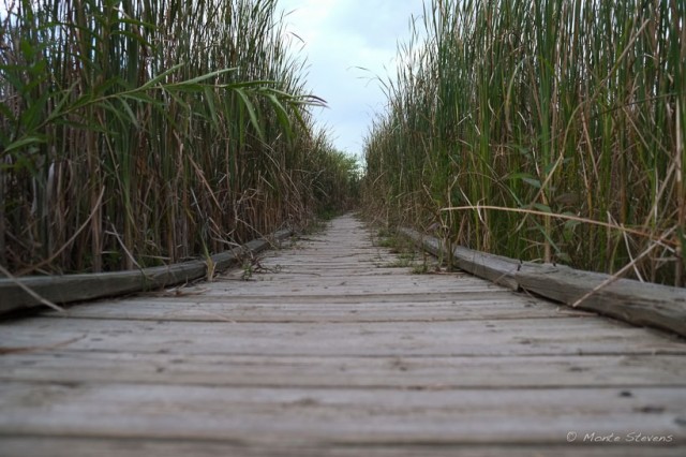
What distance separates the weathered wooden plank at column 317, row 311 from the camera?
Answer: 147.7 cm
